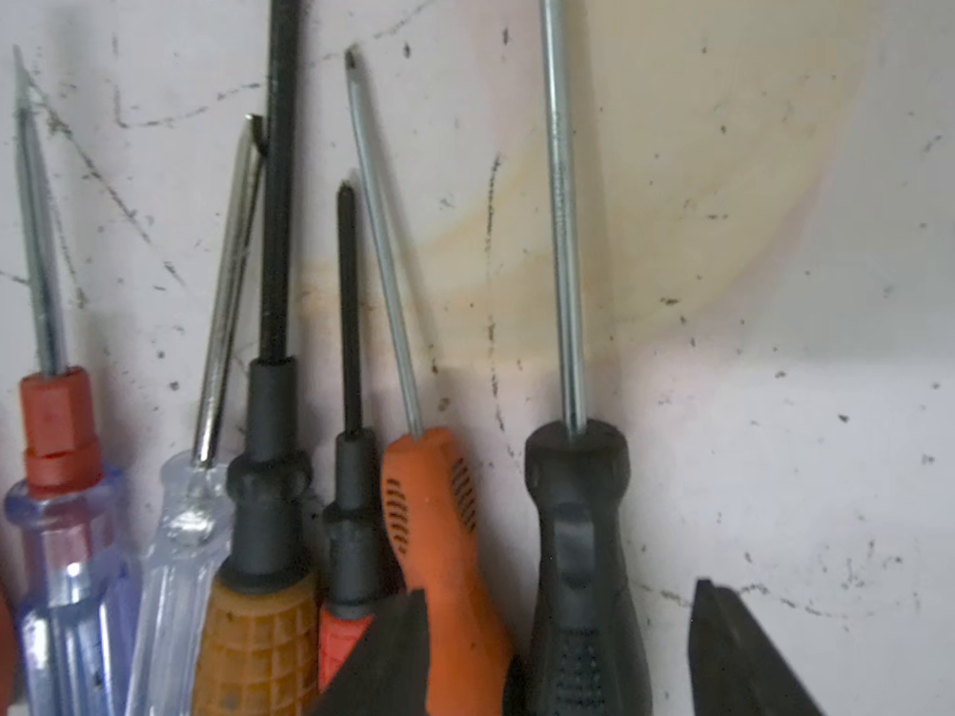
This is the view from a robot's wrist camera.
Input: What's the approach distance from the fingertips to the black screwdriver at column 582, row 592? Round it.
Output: 2 cm
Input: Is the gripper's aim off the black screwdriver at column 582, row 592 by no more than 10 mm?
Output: no
